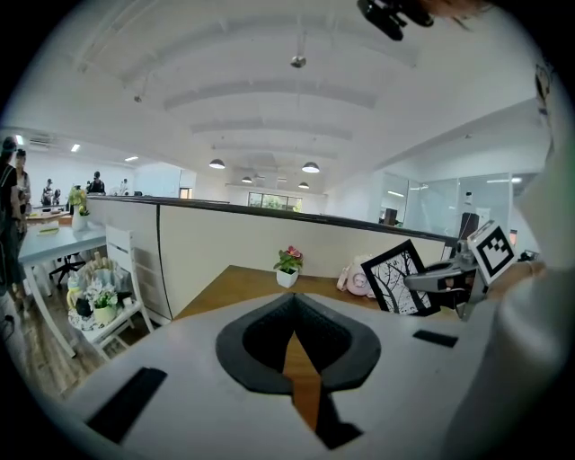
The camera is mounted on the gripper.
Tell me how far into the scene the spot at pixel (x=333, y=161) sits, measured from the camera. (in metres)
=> About 4.35 meters
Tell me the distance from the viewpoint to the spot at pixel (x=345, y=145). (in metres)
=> About 3.61 meters
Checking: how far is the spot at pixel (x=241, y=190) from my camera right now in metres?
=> About 5.12 meters
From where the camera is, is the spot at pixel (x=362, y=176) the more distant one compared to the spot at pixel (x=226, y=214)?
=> Yes
